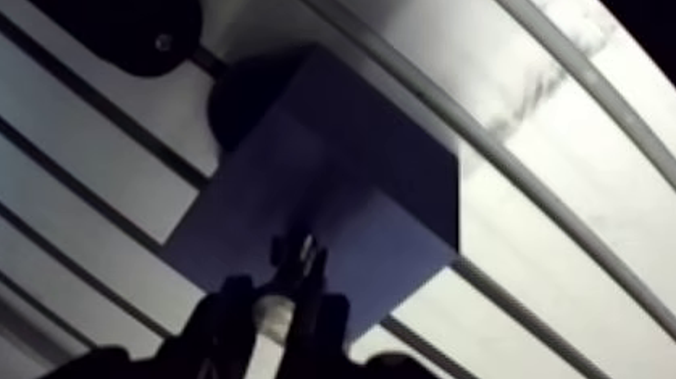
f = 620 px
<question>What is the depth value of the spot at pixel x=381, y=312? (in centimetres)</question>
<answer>About 20.7 cm</answer>
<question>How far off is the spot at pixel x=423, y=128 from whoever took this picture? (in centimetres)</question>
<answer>About 24.7 cm</answer>
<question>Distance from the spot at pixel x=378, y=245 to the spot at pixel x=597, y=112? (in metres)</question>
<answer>About 0.109 m</answer>
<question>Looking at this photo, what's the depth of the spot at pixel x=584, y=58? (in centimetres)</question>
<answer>About 22.6 cm</answer>
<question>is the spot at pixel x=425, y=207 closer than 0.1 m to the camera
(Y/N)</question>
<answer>N</answer>
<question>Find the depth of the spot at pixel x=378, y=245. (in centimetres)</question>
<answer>About 19.6 cm</answer>
